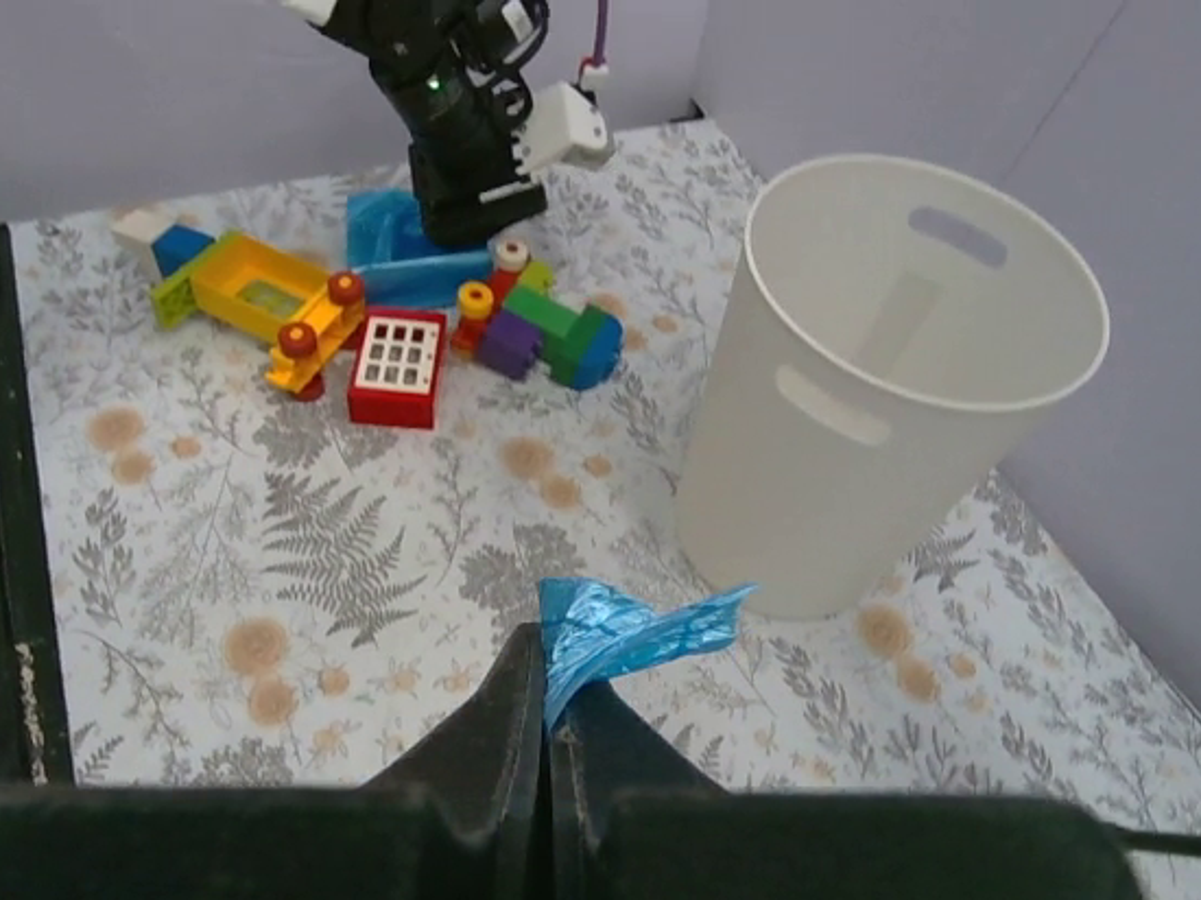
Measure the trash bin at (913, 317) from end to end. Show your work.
Physical size ≈ 27.8 cm
Opposite edges: (677, 523), (1013, 201)
Size in pixels = √((1013 - 677)² + (523 - 201)²) = 465 px
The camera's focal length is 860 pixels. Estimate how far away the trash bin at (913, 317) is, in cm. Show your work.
Depth = focal length × physical size / size in pixels = 860 × 27.8 / 465 = 51.4 cm
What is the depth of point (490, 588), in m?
0.59
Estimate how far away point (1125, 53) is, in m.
0.54
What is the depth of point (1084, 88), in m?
0.57
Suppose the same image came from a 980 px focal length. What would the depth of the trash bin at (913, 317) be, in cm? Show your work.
Depth = focal length × physical size / size in pixels = 980 × 27.8 / 465 = 58.6 cm
